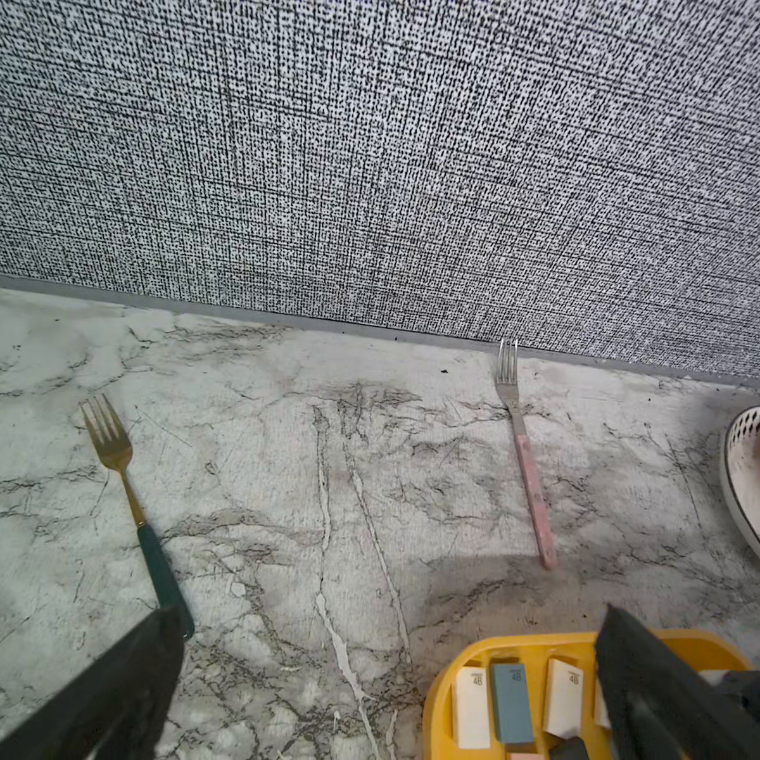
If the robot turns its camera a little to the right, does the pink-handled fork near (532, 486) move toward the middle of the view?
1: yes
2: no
1
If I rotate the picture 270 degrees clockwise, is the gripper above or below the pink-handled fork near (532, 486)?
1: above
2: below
2
